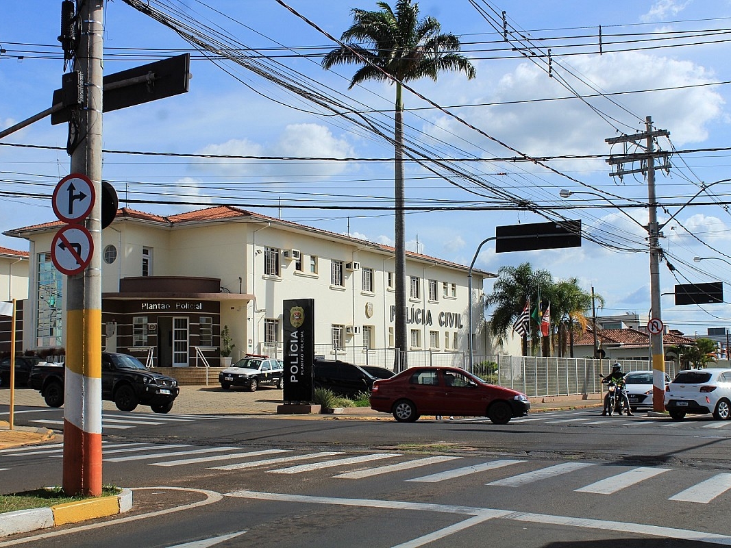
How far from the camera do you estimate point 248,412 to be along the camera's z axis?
2574 cm

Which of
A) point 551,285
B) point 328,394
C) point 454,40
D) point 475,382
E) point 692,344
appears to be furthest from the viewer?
point 692,344

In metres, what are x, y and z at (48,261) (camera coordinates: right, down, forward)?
(-16.37, -0.65, 42.97)

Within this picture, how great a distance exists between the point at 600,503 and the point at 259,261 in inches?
1285

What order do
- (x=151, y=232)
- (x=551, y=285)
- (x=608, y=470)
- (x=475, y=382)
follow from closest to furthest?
(x=608, y=470), (x=475, y=382), (x=151, y=232), (x=551, y=285)

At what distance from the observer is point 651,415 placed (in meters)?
26.6

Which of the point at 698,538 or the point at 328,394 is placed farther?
the point at 328,394

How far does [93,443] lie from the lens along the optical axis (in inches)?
323

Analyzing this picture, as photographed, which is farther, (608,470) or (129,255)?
(129,255)

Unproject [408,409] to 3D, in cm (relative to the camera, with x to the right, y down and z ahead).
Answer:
(112, 351, 2161)

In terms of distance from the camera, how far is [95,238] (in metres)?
8.47

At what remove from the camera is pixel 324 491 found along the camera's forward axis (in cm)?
955

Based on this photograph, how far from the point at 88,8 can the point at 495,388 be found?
48.3ft

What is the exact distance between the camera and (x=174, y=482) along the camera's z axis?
34.2ft

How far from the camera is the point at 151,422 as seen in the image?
64.4 feet

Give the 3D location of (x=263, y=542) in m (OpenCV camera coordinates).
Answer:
(-0.84, 2.23, 6.88)

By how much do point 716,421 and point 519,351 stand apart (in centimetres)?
4127

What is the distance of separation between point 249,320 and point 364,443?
2485 cm

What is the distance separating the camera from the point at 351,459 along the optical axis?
12.6m

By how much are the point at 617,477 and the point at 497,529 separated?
3870mm

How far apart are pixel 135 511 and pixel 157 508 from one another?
0.24 m

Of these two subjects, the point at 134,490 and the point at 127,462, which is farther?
the point at 127,462

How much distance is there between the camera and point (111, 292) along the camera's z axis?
3821 cm
